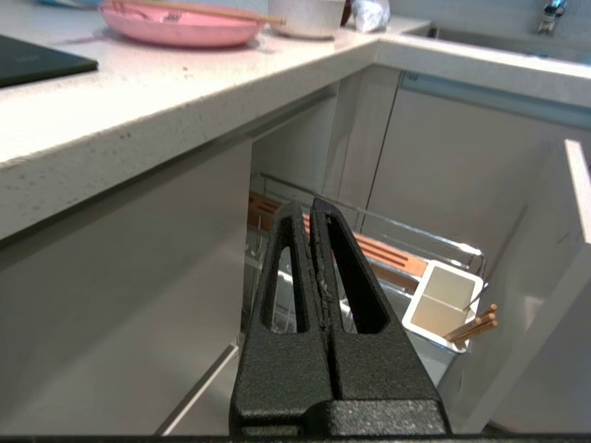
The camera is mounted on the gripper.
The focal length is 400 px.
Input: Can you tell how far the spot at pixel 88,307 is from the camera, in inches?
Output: Somewhere near 12.1 inches.
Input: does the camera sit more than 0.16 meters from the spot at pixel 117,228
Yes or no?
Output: yes
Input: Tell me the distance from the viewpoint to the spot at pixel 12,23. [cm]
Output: Around 44.0 centimeters.
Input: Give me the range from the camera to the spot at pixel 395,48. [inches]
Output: Somewhere near 25.8 inches.
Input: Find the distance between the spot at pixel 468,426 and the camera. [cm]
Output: The spot at pixel 468,426 sits about 49.3 centimeters away.
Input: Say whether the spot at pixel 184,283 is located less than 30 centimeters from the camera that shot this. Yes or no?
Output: no
